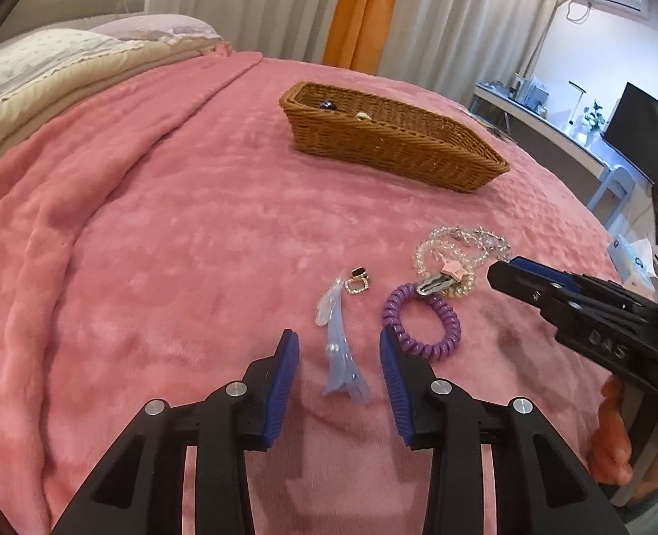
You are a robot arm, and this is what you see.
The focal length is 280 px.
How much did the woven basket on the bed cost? I can't tell the basket's price from this photo.
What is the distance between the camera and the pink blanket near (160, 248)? ~15.9 cm.
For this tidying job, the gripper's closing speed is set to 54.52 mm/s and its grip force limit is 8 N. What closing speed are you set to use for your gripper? My gripper's closing speed is set to 54.52 mm/s.
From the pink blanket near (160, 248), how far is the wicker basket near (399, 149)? ~25.6 cm.
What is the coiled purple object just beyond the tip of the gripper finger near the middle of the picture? A spiral hair tie
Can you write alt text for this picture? Black grippers reach toward hair accessories and jewelry on a pink blanket, with a wicker basket behind them.
